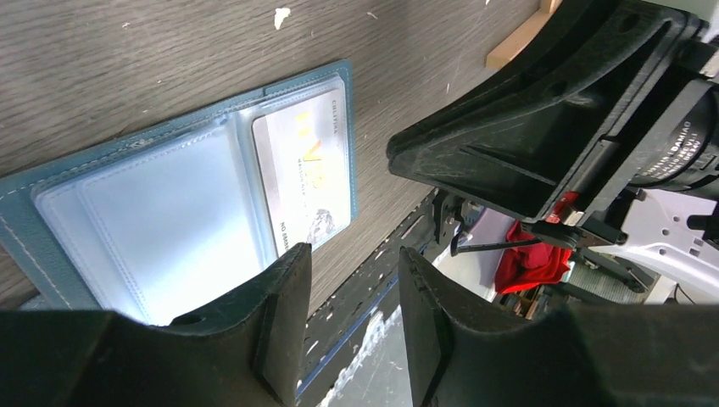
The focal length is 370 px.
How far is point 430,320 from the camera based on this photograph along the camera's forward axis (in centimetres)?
8.1

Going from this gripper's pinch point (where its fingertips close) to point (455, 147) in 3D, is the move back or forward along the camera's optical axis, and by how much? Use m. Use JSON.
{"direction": "forward", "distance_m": 0.025}

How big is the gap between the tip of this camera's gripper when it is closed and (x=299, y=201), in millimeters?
58

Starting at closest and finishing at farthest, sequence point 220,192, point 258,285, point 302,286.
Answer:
point 258,285, point 302,286, point 220,192

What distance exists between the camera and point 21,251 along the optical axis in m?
0.112

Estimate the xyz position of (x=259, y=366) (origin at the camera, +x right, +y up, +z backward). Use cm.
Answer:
(-2.0, -3.2, -7.3)

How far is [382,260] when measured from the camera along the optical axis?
0.326 metres

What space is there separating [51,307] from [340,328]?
0.215 metres

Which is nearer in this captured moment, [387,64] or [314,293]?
[387,64]

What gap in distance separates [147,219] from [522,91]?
0.164m

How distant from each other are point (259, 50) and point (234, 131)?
0.036 meters

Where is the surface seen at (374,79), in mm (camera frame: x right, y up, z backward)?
(9, 77, -222)

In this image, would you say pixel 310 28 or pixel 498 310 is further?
pixel 310 28

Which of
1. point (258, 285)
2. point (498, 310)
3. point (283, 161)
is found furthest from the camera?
point (283, 161)

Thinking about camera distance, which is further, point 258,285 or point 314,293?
point 314,293

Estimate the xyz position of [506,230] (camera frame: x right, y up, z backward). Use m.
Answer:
(0.261, -0.043, -0.648)

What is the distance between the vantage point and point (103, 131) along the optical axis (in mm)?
119

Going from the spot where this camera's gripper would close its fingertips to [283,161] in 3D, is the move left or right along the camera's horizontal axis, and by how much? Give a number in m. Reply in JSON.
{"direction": "left", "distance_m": 0.034}

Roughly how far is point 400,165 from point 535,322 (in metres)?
0.145

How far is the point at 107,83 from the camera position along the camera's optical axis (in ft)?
0.377

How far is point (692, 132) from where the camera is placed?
0.165m

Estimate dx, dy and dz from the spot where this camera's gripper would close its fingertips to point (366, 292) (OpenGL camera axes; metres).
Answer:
(0.009, -0.058, -0.172)

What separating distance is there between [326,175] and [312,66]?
0.192ft

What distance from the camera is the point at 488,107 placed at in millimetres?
169

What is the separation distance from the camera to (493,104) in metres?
0.169

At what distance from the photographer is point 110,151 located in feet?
0.398

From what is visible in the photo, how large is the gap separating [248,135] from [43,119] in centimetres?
6.8
